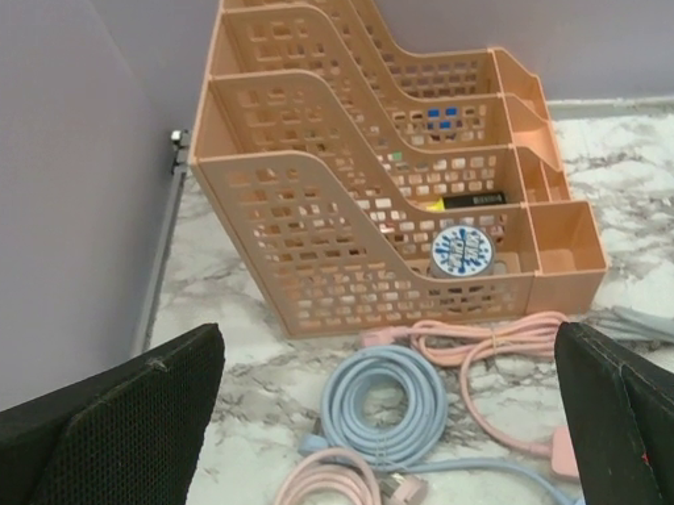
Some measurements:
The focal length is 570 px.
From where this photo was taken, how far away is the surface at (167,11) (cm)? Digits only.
67.7
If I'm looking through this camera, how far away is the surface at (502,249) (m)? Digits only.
0.615
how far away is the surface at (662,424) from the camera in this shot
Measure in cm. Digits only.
8.1
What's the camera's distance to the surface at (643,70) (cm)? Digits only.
69.4
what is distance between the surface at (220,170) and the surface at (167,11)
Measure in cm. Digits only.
37.3
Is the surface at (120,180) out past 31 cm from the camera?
Yes.
